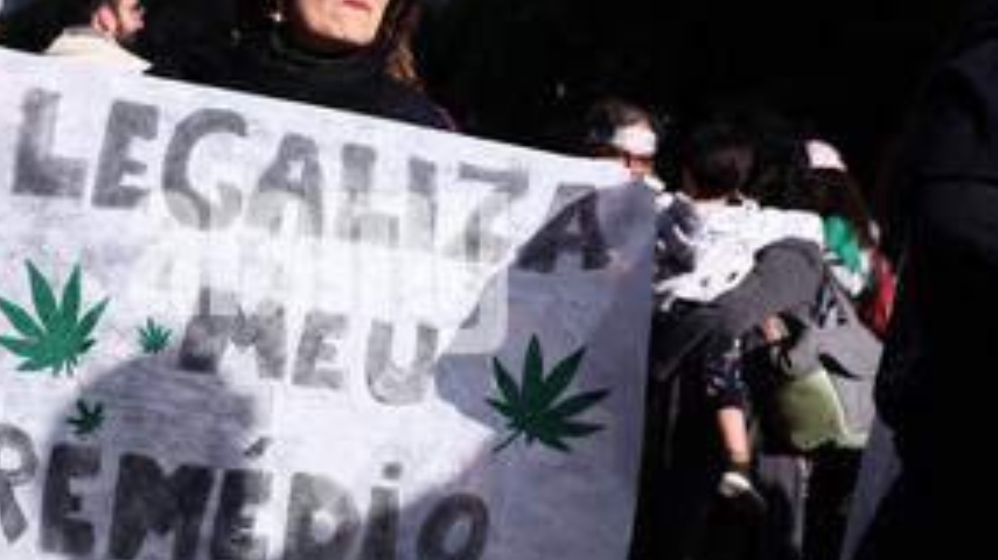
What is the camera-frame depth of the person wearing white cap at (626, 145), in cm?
574.6
